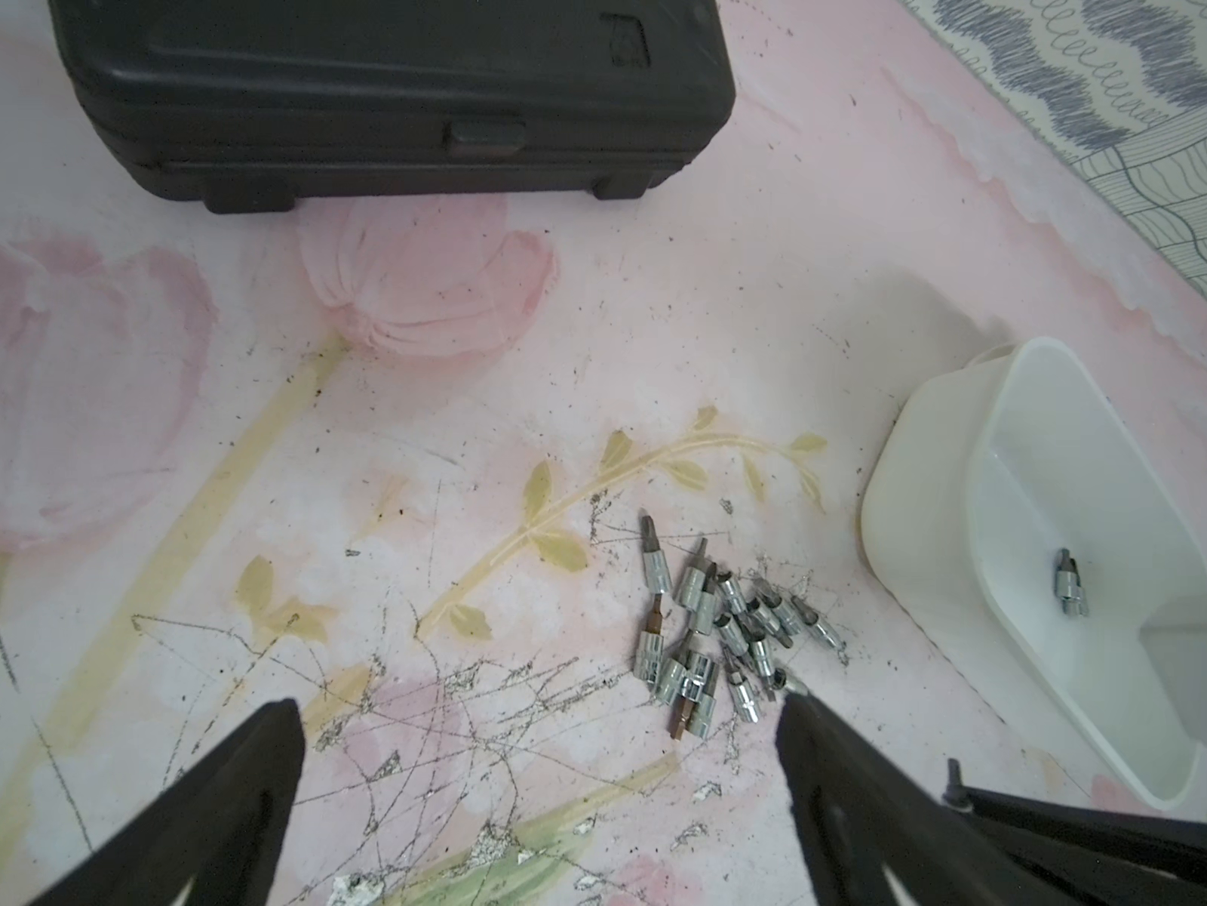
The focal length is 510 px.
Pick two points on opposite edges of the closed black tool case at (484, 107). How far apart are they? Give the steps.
Actual size ≈ 22.1 cm
Endpoints: (81, 107), (732, 107)
Size in pixels = 732 − 81 = 651 px
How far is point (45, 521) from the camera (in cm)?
16.2
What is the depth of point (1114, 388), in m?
0.44
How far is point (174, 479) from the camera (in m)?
0.18
